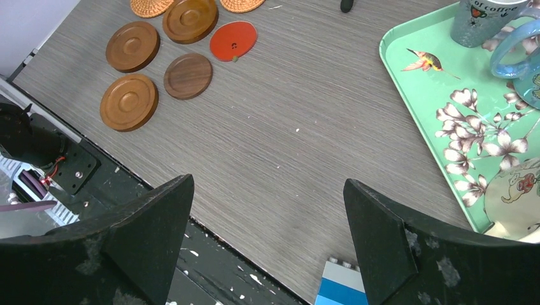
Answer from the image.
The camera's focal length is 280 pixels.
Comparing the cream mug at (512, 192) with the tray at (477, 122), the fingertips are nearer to the cream mug.
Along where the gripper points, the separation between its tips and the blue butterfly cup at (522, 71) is 8 inches.
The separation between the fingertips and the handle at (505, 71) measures 15 inches.
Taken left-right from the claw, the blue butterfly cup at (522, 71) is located 12 inches to the right.
